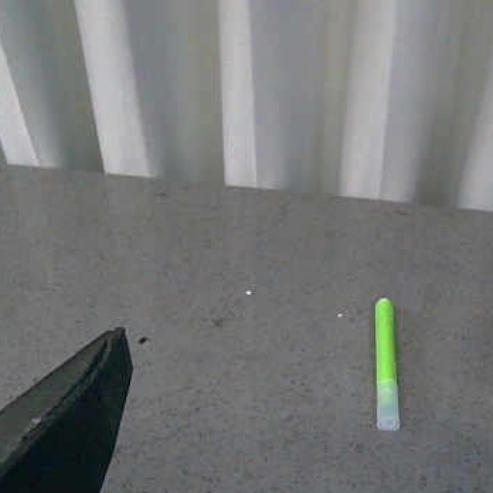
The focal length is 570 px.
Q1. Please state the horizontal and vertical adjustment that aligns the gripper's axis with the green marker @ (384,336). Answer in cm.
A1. The gripper should go 5.9 cm right and 23.3 cm down.

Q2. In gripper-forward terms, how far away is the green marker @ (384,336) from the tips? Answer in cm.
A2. The green marker @ (384,336): 28.1 cm.

